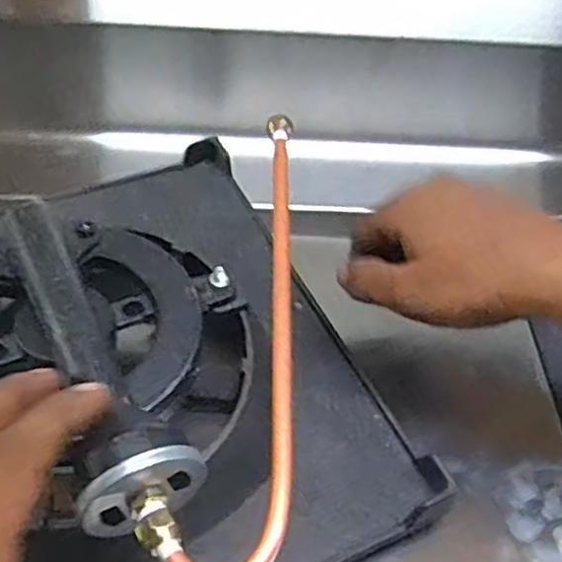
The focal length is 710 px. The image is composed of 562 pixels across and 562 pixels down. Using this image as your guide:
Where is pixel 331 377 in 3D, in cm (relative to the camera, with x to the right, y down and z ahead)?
(2.9, 5.5, 40.1)

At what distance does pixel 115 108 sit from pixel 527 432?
42.0 cm

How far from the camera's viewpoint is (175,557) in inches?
9.96

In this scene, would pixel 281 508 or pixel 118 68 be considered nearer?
pixel 281 508

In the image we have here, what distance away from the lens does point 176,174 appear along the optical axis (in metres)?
0.503

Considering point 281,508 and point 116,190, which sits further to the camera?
point 116,190

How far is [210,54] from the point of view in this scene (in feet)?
1.946

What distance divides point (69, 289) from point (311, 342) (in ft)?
0.497

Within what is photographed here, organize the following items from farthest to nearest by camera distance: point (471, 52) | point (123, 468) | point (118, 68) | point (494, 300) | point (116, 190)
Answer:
point (118, 68) > point (471, 52) > point (116, 190) > point (494, 300) > point (123, 468)

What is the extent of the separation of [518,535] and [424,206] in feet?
0.583

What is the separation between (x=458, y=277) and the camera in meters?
0.338

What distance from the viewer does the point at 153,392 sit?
330 mm

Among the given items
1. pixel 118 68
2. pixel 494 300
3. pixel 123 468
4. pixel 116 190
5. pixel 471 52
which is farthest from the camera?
pixel 118 68

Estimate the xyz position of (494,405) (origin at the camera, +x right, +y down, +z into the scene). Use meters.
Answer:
(0.125, 0.073, 0.415)

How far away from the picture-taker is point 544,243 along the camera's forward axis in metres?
0.329

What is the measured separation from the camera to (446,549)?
0.363 metres

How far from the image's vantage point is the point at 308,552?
0.340 meters

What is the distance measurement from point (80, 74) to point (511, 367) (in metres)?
0.411

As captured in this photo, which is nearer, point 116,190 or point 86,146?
point 116,190

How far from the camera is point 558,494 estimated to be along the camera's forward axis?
15.10 inches

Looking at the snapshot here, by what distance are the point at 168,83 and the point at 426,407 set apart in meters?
0.361

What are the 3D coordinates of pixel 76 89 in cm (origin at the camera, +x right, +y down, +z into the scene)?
(-17.2, -16.1, 59.3)
